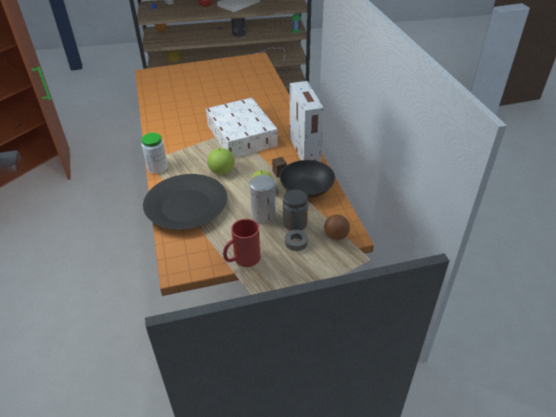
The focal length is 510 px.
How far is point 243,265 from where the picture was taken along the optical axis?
1.250m

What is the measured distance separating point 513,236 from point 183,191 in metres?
1.513

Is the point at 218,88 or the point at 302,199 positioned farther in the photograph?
the point at 218,88

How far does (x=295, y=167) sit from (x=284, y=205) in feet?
0.762

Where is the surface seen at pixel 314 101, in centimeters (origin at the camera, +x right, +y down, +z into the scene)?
(10.4, -30.5, 145.3)

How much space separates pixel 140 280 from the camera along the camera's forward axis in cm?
207.3

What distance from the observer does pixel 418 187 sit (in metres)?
1.559

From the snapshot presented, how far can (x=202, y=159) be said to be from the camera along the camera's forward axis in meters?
1.584

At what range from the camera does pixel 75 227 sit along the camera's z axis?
7.584ft

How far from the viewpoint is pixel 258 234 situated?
120.6 centimetres

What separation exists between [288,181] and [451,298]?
92.7 cm

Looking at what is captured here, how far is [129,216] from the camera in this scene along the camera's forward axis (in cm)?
236.2

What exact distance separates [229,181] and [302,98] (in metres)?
0.321

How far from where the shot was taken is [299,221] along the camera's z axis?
4.303 ft

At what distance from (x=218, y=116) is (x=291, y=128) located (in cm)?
24.4

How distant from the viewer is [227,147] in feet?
5.126

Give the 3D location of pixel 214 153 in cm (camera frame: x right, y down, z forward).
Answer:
(-18.5, -16.0, 148.2)

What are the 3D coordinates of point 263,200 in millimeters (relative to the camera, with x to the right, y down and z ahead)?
(-38, -20, 1305)

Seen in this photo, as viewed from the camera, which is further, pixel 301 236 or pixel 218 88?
pixel 218 88

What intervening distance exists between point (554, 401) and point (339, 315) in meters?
1.124
